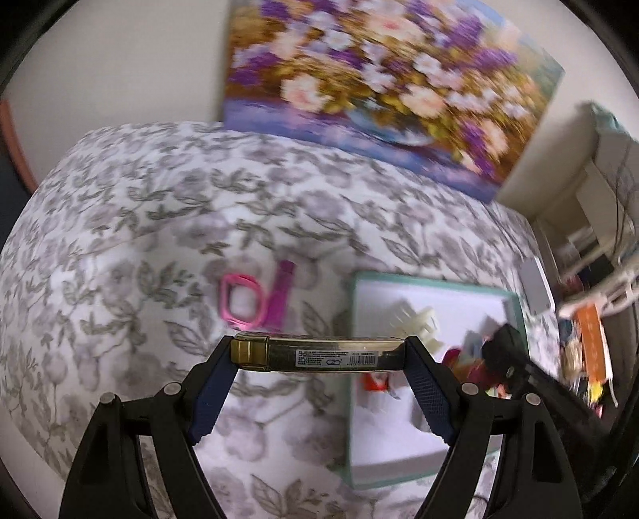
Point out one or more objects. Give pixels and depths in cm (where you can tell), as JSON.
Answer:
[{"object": "teal-rimmed white tray", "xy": [376, 311], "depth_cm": 27.9}, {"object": "flat gold case", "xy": [320, 354], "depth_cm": 10.6}, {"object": "pink ring", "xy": [240, 300]}, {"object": "magenta stick", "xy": [282, 294], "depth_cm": 26.4}]

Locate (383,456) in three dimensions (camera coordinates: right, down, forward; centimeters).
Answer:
(6.9, 19.6, 20.3)

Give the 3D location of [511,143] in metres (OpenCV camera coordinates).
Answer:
(0.376, -0.257, 0.316)

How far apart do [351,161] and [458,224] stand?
22.2 centimetres

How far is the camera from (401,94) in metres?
0.312

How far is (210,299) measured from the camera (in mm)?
253

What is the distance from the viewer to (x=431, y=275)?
322 mm

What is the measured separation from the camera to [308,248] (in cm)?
30.3

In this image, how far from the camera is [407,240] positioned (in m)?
0.342

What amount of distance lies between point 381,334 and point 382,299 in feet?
0.144

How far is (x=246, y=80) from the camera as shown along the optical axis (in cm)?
32.1

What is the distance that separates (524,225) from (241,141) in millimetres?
690

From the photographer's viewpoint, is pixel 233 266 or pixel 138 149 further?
pixel 138 149

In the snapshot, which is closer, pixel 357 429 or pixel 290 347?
pixel 290 347

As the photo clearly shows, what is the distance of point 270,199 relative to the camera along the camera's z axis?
0.328 metres

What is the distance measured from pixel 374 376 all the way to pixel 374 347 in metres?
0.140

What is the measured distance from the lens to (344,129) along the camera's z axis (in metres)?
0.385
